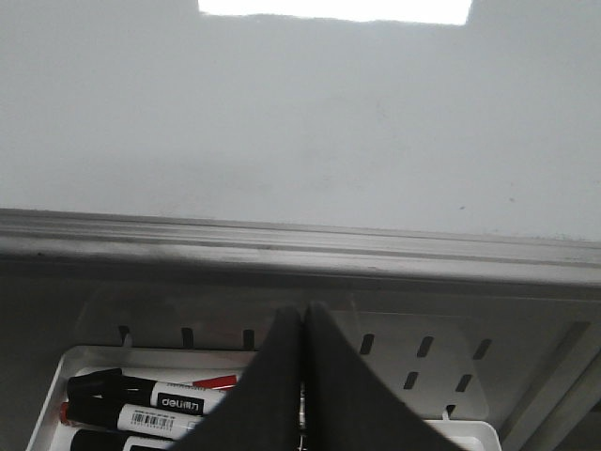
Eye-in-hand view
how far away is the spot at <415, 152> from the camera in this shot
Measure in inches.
The depth is 8.3 in.
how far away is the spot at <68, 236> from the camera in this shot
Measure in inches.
The depth is 7.4 in.
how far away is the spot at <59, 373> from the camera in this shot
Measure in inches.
The depth is 11.6 in.
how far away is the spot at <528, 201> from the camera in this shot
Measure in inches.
The depth is 8.2 in.
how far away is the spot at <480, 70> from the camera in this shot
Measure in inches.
The depth is 8.6 in.
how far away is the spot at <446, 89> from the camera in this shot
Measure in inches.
The depth is 8.5 in.
